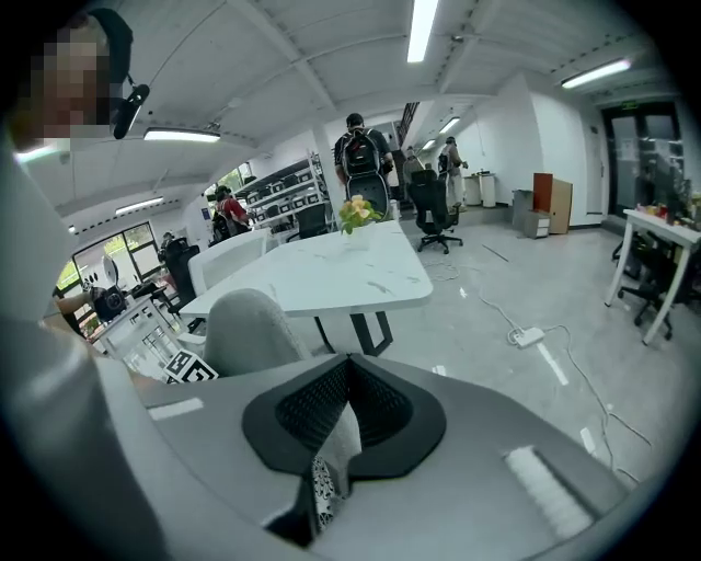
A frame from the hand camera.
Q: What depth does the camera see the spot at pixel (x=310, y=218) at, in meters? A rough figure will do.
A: About 2.41 meters
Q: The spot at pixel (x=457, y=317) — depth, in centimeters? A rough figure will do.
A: About 108 centimeters
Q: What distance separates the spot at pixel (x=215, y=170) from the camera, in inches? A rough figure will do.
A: About 127 inches
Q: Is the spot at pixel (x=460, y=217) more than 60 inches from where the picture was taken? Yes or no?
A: Yes
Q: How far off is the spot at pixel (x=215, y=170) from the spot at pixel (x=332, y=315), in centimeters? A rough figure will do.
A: About 541 centimeters
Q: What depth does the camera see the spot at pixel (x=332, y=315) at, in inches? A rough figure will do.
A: About 10 inches
